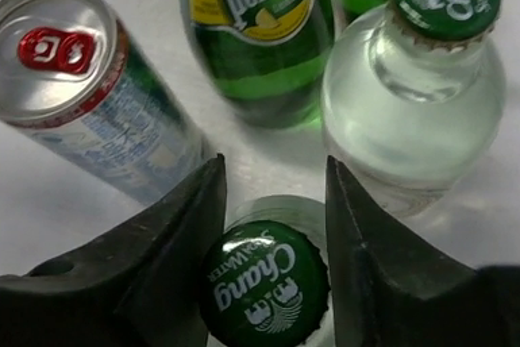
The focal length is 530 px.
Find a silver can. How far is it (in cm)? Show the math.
Pixel: (56, 65)
Opposite edges: (34, 139), (137, 50)
Size in the image = √((137 − 34)² + (139 − 50)²) = 136 px
Real size ≈ 4.5 cm
Depth = focal length × real size / size in the image = 530 × 4.5 / 136 = 17.5 cm
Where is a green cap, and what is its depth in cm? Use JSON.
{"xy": [265, 286], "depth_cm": 10.9}
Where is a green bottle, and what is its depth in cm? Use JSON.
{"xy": [257, 10], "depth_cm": 19.0}
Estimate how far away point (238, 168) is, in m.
0.288
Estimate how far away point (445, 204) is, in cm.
27.3
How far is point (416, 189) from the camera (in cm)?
18.9
